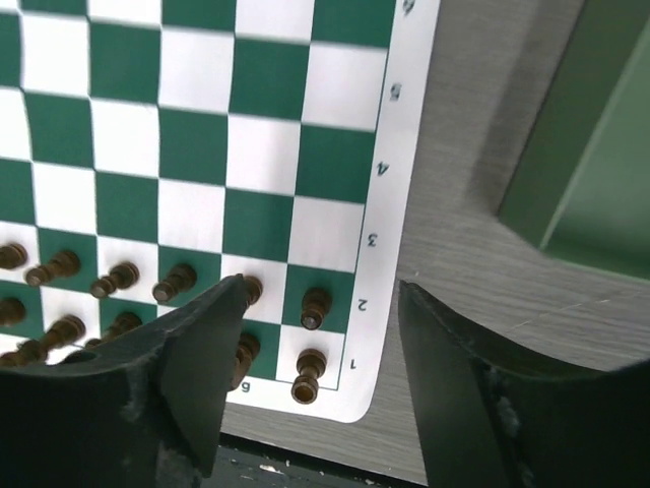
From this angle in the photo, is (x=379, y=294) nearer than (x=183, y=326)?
No

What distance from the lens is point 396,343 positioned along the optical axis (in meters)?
0.22

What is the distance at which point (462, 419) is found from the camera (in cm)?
8.4

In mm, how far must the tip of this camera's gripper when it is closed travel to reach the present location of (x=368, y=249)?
67

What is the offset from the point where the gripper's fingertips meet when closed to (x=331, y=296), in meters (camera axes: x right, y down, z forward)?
(0.006, 0.011, 0.069)

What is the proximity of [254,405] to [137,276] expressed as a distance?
104 mm

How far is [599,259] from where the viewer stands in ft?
0.54

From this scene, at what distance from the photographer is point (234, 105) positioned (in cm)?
19.7

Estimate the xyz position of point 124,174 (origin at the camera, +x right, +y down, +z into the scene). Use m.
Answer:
(-0.109, -0.037, 0.212)

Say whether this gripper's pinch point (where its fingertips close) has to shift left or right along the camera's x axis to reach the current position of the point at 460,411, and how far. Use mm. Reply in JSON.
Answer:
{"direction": "right", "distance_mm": 32}

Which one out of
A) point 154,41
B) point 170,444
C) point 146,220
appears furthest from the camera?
point 146,220

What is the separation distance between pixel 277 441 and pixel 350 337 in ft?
0.29

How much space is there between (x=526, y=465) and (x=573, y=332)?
178 mm

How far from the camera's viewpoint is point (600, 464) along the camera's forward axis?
48mm

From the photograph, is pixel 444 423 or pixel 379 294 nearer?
pixel 444 423

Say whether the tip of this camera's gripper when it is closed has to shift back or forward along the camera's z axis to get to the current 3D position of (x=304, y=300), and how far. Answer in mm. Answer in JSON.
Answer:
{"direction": "forward", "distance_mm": 65}

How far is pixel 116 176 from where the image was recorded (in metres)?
0.21

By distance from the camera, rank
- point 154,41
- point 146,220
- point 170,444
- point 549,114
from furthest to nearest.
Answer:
point 146,220 > point 154,41 > point 549,114 > point 170,444

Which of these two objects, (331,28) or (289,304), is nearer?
(331,28)

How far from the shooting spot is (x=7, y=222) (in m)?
0.23

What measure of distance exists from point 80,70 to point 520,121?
0.720 ft

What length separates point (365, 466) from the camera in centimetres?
24.7

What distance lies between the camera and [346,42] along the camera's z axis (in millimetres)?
185

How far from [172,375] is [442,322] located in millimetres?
65

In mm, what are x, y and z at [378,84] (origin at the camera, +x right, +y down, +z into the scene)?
(25, -75, 188)

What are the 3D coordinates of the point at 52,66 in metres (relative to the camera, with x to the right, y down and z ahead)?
(-0.140, -0.090, 0.201)

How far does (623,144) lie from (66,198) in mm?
286
